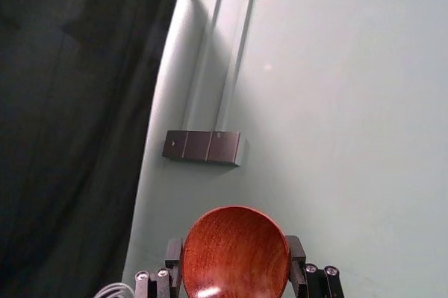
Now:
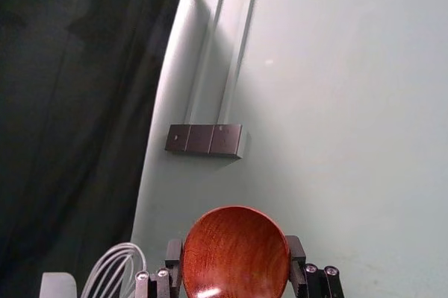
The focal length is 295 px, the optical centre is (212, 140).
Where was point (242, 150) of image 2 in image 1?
[240, 157]
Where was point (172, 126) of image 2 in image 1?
[169, 132]
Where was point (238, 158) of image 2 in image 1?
[236, 166]
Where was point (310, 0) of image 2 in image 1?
[310, 3]
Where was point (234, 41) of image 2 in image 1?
[232, 45]
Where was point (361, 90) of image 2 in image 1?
[361, 98]
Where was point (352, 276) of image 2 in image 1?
[351, 288]
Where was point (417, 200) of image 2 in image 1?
[418, 213]
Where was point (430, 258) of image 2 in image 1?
[431, 273]
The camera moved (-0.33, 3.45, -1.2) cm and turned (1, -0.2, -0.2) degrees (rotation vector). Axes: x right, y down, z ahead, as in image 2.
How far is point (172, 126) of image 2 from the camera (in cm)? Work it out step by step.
Match in image 1: (169, 132)
Lens distortion: small
With the camera's turn undone = (169, 132) rotated by (-1, 0.2, 0.2) degrees = (170, 137)
Parallax in y = 137 - 126 = 11 px
Pixels from centre = 137 - 140 = -3 px
Depth = (focal length * move down - pixels from centre * move ahead) / parallax = (295 * 3.45 - (-3) * (-1.2)) / 11 = (1017.75 - 3.6) / 11 = 1014.15 / 11 = 92.2 cm
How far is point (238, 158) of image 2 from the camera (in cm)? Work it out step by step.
Match in image 1: (236, 166)
Lens distortion: small
With the camera's turn undone = (236, 166) rotated by (-1, 0.2, 0.2) degrees = (237, 171)
Parallax in y = 171 - 158 = 13 px
Pixels from centre = 171 - 140 = 31 px
Depth = (focal length * move down - pixels from centre * move ahead) / parallax = (295 * 3.45 - 31 * (-1.2)) / 13 = (1017.75 - (-37.2)) / 13 = 1054.95 / 13 = 81.2 cm
